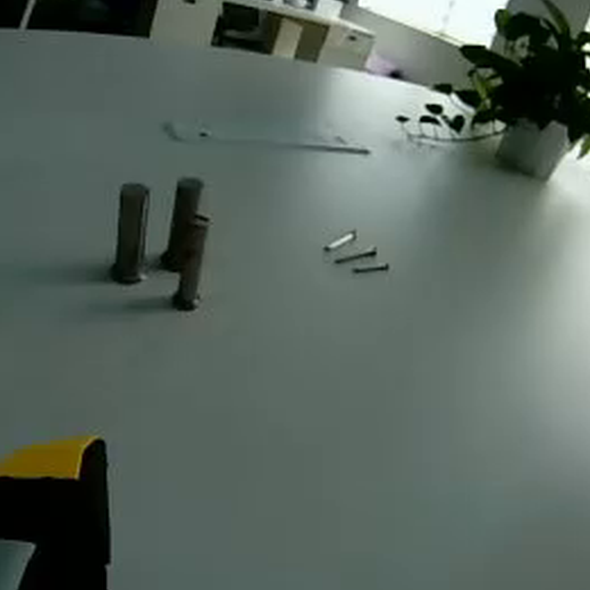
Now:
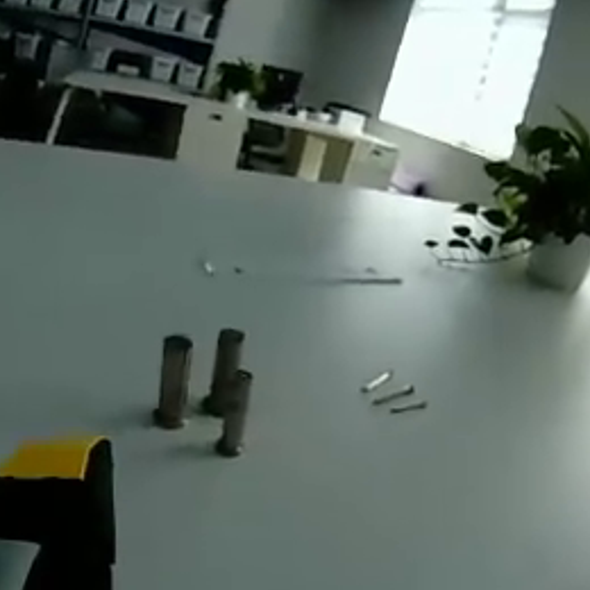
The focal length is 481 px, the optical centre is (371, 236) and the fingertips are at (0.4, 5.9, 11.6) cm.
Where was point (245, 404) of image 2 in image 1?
[201, 253]
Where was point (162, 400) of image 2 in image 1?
[119, 256]
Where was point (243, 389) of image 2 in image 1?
[200, 235]
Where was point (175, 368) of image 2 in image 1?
[133, 221]
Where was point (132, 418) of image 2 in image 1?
[88, 274]
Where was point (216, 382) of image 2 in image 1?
[174, 233]
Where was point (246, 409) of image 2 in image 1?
[202, 258]
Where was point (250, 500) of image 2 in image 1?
[203, 350]
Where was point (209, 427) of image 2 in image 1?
[166, 282]
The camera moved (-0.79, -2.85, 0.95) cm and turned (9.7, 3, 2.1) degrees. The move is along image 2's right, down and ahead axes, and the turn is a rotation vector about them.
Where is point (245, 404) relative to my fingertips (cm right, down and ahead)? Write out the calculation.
In image 1: (201, 253)
Lens distortion: too large to triangulate
Depth ≈ 28.3 cm
Right of the camera ≈ -8.0 cm
Down from the camera ≈ 10.6 cm
From the fingertips = (right, down, depth) - fingertips = (-8.0, 10.6, 28.3) - (0.4, 5.9, 11.6) = (-8.4, 4.7, 16.7) cm
Would closing now pinch that exact spot? no
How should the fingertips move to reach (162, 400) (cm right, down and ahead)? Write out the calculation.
In image 1: (119, 256)
Lens distortion: too large to triangulate
Depth ≈ 28.4 cm
Right of the camera ≈ -13.9 cm
Down from the camera ≈ 10.9 cm
From the fingertips = (right, down, depth) - fingertips = (-13.9, 10.9, 28.4) - (0.4, 5.9, 11.6) = (-14.3, 5.0, 16.8) cm
Would closing now pinch that exact spot? no
